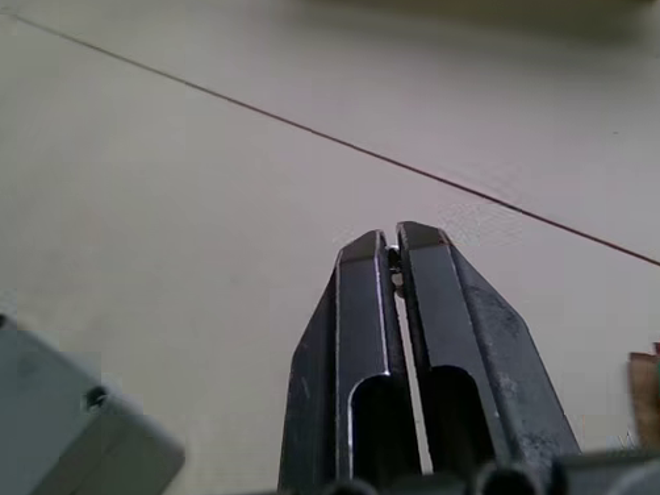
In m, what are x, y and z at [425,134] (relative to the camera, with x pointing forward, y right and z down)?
(0.276, 0.052, -0.061)

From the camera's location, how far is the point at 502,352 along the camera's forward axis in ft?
0.21

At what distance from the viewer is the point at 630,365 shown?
176 mm

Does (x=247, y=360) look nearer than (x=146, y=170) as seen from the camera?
Yes

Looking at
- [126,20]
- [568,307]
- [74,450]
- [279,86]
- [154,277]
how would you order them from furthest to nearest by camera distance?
[126,20] → [279,86] → [154,277] → [568,307] → [74,450]

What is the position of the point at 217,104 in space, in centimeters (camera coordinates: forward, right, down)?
(33.6, -7.3, -9.3)

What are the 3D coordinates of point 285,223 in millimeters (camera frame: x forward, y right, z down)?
(251, -21, -12)

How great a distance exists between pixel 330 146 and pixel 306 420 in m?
0.23

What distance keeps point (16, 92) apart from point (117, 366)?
31.8cm

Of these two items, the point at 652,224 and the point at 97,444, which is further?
the point at 652,224

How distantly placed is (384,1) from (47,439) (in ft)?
1.13

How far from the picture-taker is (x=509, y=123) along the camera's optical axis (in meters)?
0.27

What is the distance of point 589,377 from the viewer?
0.18 meters

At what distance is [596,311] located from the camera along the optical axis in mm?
194

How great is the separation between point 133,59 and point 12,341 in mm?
293

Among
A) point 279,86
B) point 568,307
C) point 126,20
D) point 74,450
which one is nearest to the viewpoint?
point 74,450

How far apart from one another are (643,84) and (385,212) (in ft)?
0.53

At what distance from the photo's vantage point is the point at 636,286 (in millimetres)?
198

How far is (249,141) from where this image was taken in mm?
301

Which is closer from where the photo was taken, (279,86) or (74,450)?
(74,450)

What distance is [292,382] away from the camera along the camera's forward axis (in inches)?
2.72

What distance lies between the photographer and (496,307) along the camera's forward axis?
0.233 feet

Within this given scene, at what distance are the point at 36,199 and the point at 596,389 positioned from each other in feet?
1.06
